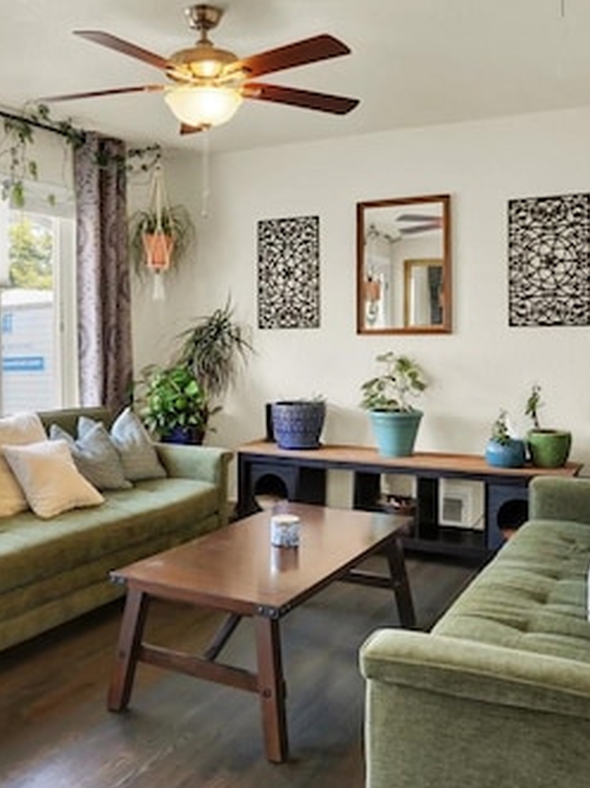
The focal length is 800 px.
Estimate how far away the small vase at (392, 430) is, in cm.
452.0
